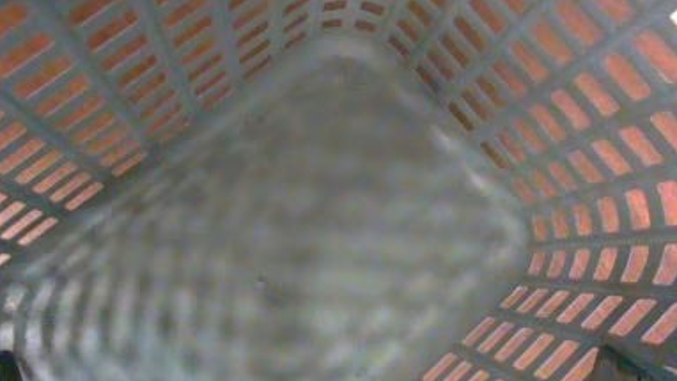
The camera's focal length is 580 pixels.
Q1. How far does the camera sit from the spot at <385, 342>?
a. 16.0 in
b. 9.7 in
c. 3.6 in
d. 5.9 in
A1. a

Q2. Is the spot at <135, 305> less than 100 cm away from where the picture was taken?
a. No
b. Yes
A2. b

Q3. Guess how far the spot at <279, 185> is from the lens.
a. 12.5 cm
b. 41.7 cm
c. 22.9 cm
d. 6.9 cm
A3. b

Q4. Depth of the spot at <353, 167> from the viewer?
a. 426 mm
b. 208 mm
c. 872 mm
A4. a

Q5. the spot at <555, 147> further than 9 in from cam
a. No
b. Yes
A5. b

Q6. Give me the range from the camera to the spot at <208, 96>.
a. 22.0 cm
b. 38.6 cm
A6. b

